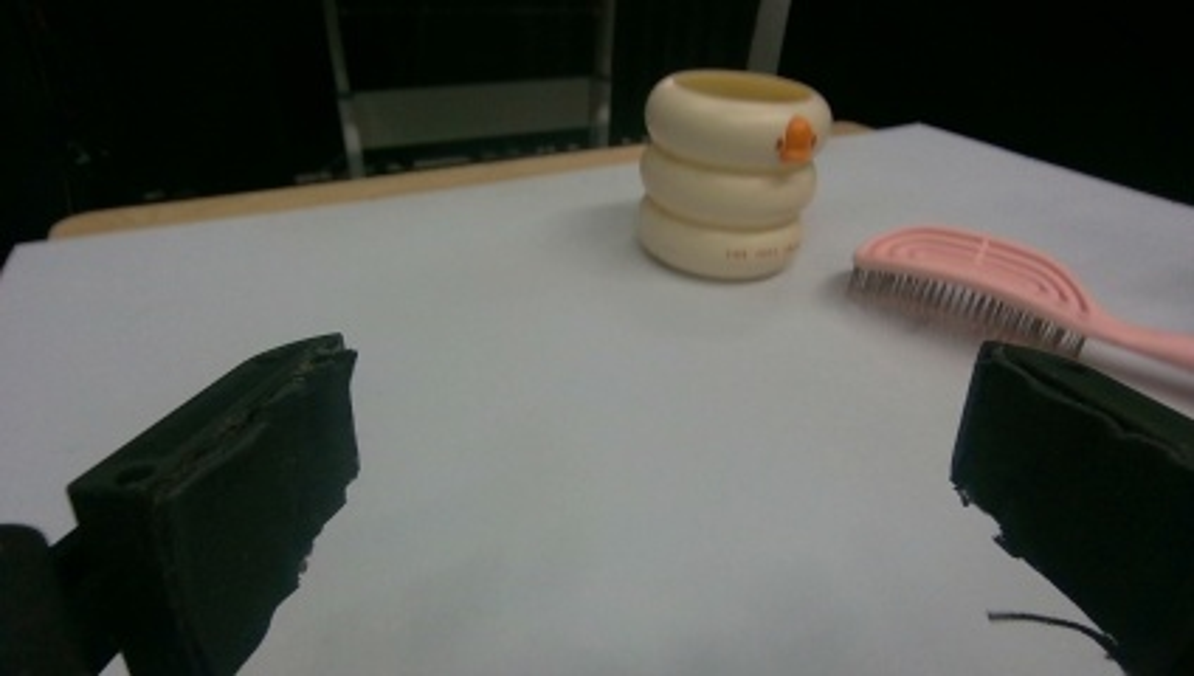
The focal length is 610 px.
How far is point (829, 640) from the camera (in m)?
0.18
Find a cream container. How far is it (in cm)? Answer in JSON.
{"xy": [730, 176], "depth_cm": 32.1}
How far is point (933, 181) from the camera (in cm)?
52.2
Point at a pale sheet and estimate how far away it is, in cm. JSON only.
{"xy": [564, 381], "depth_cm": 27.5}
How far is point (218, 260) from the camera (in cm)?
34.8
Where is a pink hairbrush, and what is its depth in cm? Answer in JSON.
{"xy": [989, 283], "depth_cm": 30.4}
